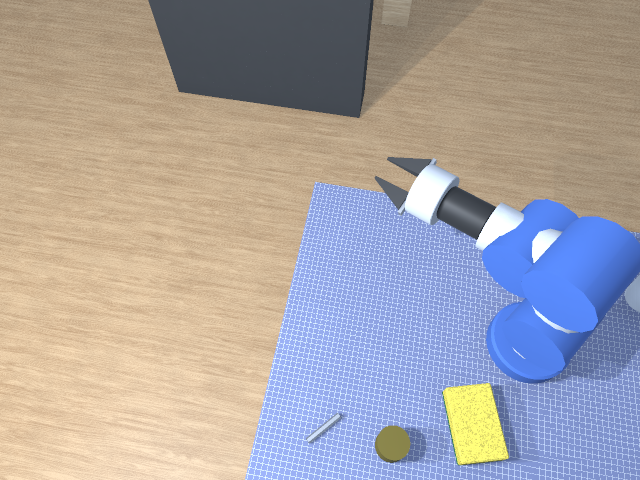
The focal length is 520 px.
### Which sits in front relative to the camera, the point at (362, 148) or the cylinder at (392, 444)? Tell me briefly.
The cylinder at (392, 444), it seems.

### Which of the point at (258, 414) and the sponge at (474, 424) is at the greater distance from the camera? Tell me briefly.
That's the point at (258, 414).

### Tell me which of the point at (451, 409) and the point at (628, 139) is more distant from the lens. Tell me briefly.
That's the point at (628, 139).

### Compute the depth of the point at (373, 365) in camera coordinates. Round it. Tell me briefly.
33 inches.

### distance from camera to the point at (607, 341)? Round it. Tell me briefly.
34 inches, roughly.

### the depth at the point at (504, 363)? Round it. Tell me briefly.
I'd say 32 inches.

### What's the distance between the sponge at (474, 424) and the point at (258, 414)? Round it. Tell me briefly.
My estimate is 35 inches.

